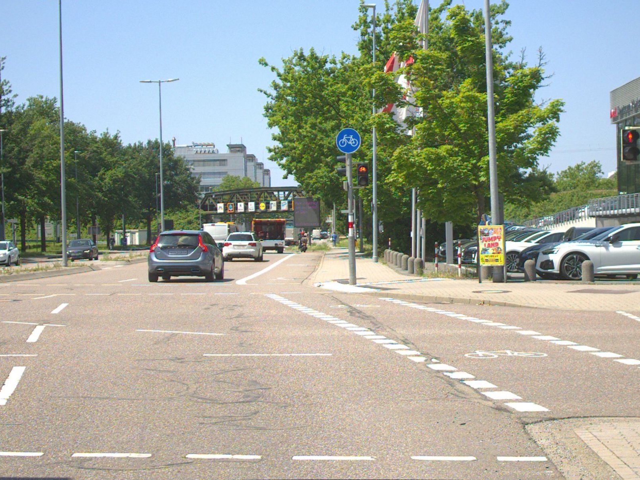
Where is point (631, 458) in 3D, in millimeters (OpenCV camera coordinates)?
(1957, 1363, 8582)

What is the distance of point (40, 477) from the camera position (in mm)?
7997

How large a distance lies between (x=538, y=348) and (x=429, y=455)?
23.3 ft

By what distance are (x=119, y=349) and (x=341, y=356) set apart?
282 cm

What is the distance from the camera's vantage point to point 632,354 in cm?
1486

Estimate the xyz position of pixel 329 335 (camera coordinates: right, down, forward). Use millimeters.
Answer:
(117, 1213, 17579)

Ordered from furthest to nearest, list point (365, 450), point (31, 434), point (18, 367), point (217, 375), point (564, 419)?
point (18, 367) > point (217, 375) > point (564, 419) > point (31, 434) > point (365, 450)

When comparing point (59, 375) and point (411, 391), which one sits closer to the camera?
point (411, 391)

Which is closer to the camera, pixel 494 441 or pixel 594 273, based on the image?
pixel 494 441

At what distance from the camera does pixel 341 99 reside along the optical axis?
6543 cm

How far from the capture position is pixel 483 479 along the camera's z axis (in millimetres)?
7943

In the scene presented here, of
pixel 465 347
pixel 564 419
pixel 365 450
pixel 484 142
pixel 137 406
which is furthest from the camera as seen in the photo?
pixel 484 142

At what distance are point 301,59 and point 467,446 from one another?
59164 mm

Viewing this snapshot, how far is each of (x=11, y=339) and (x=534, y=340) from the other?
6.52 meters

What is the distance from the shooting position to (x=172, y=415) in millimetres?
10604

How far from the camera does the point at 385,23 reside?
65.8 m

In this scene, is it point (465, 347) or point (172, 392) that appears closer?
point (172, 392)

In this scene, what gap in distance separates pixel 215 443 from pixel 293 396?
2.35 meters

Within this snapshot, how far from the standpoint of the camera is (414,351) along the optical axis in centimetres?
1541

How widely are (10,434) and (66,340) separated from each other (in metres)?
7.66

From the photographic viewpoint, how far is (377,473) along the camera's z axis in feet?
26.8

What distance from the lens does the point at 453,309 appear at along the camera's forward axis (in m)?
23.1

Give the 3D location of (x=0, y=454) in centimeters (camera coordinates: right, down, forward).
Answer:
(-203, 135, 876)
